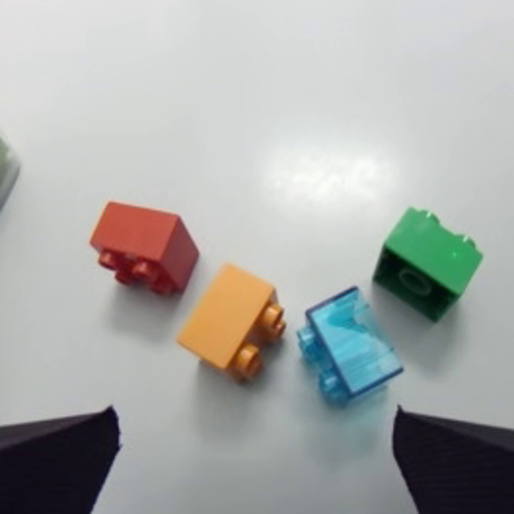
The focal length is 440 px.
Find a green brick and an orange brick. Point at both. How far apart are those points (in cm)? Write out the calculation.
Green brick: at (431, 256), depth ≈ 13.8 cm
Orange brick: at (236, 322), depth ≈ 13.9 cm
Gap in the image plane ≈ 6.8 cm
Depth gap = 13.9 − 13.8 = 0.1 cm
Distance = √(gap in the image plane² + depth gap²) = √(6.8² + 0.1²) = 6.8 cm
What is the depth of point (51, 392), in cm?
17.2
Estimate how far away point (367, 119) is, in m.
0.196
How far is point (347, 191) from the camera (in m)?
0.184
